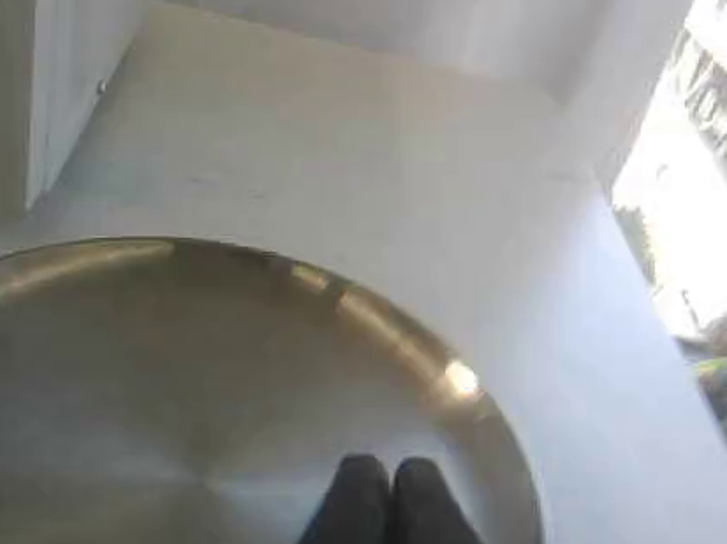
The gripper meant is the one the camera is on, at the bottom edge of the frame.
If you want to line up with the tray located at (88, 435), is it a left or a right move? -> Left.
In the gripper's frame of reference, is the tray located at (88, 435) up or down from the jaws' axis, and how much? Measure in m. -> Down: 0.085 meters.
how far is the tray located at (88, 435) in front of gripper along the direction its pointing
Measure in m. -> 0.178 meters.
